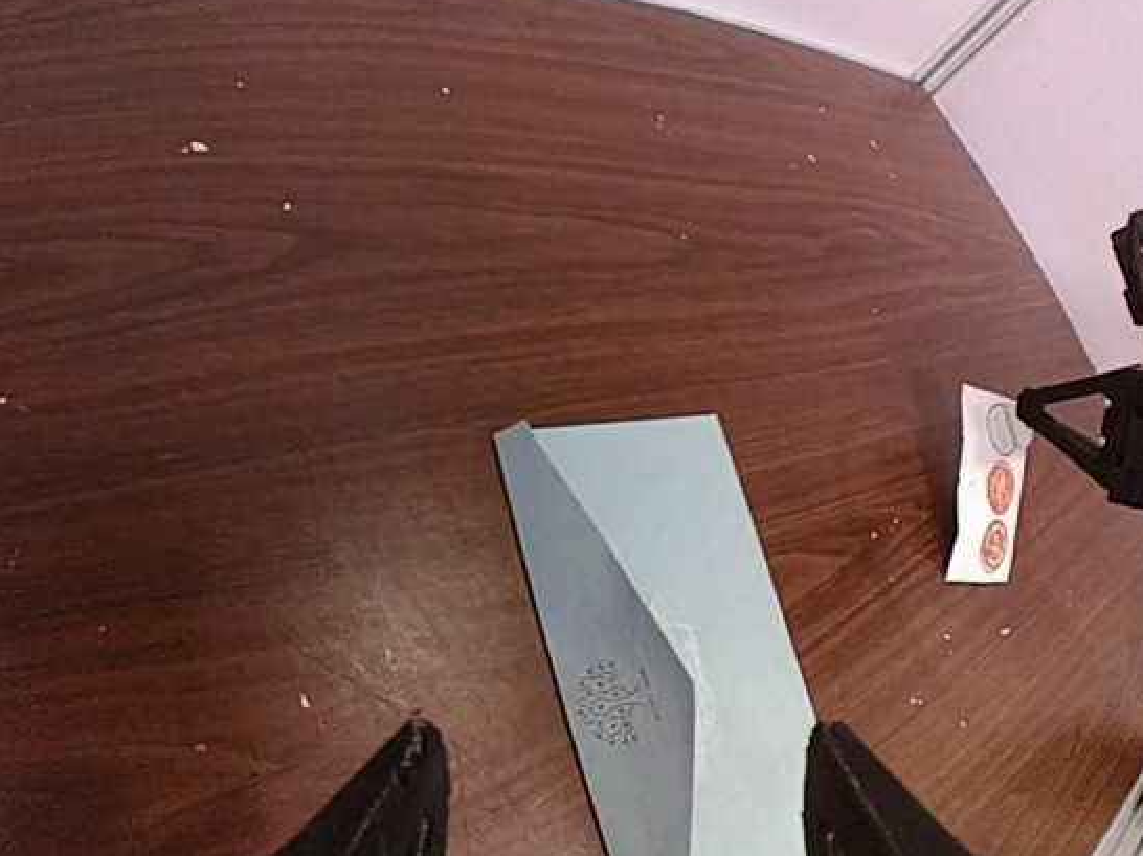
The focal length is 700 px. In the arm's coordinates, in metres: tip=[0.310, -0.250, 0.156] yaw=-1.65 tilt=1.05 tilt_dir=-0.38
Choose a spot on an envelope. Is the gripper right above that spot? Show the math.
Envelope: at (673, 656)
Where the gripper would land: (424, 762)
Error right in the picture ≈ 0.095 m
Error up in the picture ≈ 0.048 m
Picture right, in the arm's axes = (cos(yaw), sin(yaw)) = (cos(-1.65), sin(-1.65)) = (-0.079, -0.997)
Picture up, in the arm's axes = (-sin(yaw), cos(yaw)) = (0.997, -0.079)
Move = error right × picture right + error up × picture up = 0.095 × (-0.079, -0.997) + 0.048 × (0.997, -0.079) = (0.040, -0.099) m
Target = tip + move = (0.310, -0.250) + (0.040, -0.099) = (0.350, -0.349) m
Length of the move = √(0.040² + (-0.099)²) = 0.107 m
Lined up (within 0.02 m)? 0.107 ≥ 0.02, so no
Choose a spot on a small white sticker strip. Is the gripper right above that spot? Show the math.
Small white sticker strip: at (999, 440)
Where the gripper would land: (424, 762)
Error right in the picture ≈ 0.314 m
Error up in the picture ≈ 0.177 m
Picture right, in the arm's axes = (cos(yaw), sin(yaw)) = (cos(-1.65), sin(-1.65)) = (-0.079, -0.997)
Picture up, in the arm's axes = (-sin(yaw), cos(yaw)) = (0.997, -0.079)
Move = error right × picture right + error up × picture up = 0.314 × (-0.079, -0.997) + 0.177 × (0.997, -0.079) = (0.152, -0.327) m
Target = tip + move = (0.310, -0.250) + (0.152, -0.327) = (0.462, -0.577) m
Length of the move = √(0.152² + (-0.327)²) = 0.361 m
Lined up (within 0.02 m)? 0.361 ≥ 0.02, so no
